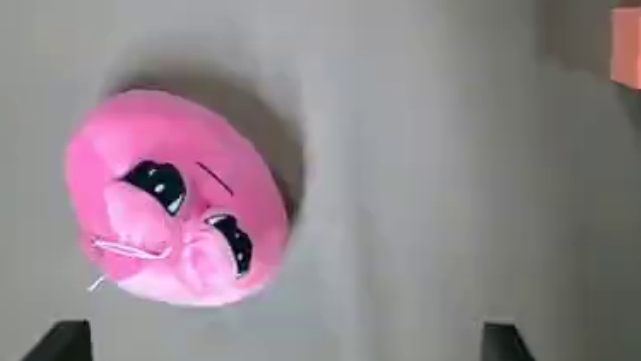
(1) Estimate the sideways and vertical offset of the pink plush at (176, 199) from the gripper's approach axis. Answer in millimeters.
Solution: It's 96 millimeters left and 39 millimeters down in the gripper's frame.
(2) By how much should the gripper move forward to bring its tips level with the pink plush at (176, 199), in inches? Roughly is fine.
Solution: Still 11 inches.
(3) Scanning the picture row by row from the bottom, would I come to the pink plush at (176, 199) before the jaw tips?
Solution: No.
